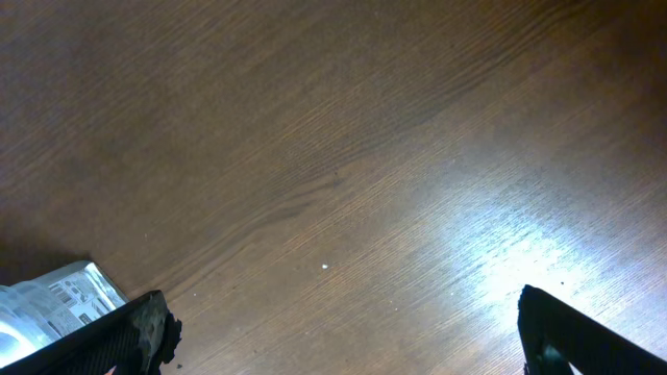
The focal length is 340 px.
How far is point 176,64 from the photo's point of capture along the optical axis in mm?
306

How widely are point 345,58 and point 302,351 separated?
29.3cm

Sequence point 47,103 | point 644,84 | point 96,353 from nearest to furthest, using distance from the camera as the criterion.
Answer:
1. point 96,353
2. point 47,103
3. point 644,84

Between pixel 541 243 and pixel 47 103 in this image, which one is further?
pixel 541 243

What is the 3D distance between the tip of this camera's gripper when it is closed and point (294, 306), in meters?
0.26

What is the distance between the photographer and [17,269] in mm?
323

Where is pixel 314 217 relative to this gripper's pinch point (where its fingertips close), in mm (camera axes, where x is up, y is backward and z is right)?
(5, -234, -16)

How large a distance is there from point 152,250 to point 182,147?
0.345 feet

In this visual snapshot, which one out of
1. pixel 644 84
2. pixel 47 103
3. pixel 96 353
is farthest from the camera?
pixel 644 84

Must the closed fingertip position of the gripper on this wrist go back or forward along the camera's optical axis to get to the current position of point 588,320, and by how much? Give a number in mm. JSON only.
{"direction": "back", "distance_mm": 23}

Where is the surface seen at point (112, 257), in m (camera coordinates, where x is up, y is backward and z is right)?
(-0.070, -0.326, -0.212)

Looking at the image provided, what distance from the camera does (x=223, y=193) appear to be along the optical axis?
323 mm

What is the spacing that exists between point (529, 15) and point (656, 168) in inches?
7.94

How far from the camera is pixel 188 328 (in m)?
0.34

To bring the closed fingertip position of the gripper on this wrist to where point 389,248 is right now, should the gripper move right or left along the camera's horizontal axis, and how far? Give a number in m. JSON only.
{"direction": "right", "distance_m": 0.059}

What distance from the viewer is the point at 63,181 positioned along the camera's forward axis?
315 millimetres

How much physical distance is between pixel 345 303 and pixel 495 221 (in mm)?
172

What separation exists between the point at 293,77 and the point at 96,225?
23.5 cm

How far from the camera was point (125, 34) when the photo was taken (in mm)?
302

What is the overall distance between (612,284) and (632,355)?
38.4 cm

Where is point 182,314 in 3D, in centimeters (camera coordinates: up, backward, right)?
(-12.8, -33.6, -14.7)

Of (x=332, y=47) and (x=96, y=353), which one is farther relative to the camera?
(x=332, y=47)

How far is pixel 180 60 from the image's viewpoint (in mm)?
306

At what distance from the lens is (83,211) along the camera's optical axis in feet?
1.05

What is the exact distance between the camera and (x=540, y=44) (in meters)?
0.32

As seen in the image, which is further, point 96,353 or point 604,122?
point 604,122

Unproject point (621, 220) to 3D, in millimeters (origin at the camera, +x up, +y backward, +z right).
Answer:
(-35, -343, 298)
